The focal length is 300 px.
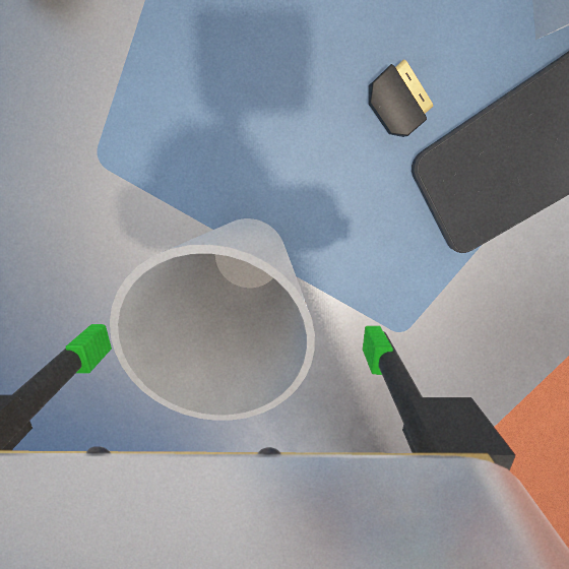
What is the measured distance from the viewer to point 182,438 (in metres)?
0.289

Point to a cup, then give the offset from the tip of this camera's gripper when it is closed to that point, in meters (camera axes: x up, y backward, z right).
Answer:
(215, 324), offset (-0.002, -0.054, -0.021)

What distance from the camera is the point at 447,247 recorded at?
0.216 m

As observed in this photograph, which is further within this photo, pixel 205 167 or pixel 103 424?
pixel 103 424

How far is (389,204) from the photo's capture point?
20.5cm

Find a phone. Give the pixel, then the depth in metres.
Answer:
(500,162), 0.187 metres

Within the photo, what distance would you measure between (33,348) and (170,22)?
260 mm

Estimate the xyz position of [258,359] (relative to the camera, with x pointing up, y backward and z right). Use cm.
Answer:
(-3.8, -15.3, -1.3)

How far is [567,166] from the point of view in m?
0.187

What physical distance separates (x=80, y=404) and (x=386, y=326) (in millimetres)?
279

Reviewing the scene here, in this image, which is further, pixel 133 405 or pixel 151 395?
pixel 133 405

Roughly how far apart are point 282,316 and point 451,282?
0.141 meters

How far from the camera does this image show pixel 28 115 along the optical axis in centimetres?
18.7

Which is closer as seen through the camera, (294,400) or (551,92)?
(551,92)

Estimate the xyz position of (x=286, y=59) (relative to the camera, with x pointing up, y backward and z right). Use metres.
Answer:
(0.130, -0.175, 0.001)

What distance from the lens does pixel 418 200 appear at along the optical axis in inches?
8.02

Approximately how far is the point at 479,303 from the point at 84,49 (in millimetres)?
309

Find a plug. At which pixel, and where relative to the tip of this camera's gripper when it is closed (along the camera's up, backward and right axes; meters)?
(398, 100), offset (0.127, -0.049, 0.085)

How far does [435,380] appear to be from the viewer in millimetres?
260

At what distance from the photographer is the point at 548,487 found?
1400 millimetres
